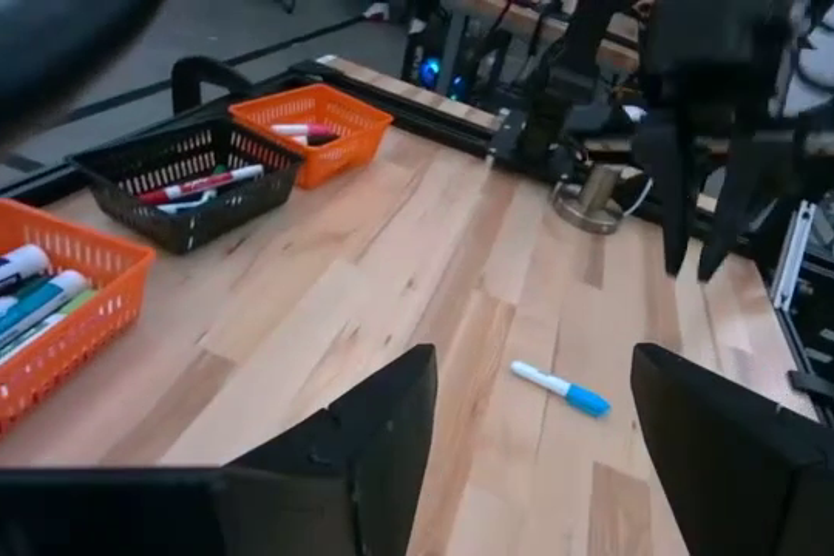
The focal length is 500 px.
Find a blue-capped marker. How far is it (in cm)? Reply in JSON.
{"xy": [584, 400], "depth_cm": 41.0}
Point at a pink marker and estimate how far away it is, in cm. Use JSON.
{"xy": [312, 125], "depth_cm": 62.2}
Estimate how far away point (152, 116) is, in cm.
215.4
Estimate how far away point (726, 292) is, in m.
0.639
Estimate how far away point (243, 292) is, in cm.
40.7
